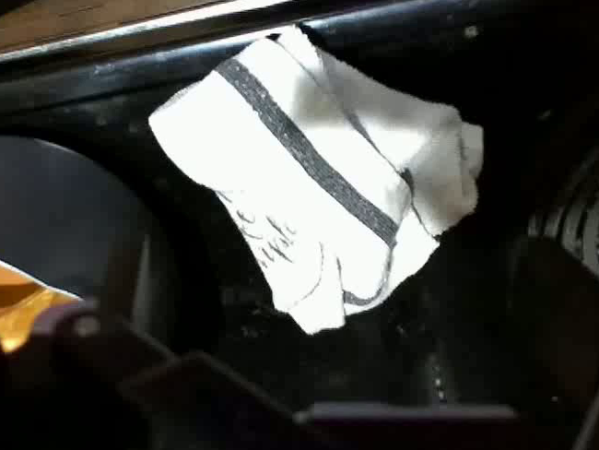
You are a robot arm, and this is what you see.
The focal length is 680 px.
width of the striped white cloth towel at pixel (337,162) in scene: 13.0 centimetres
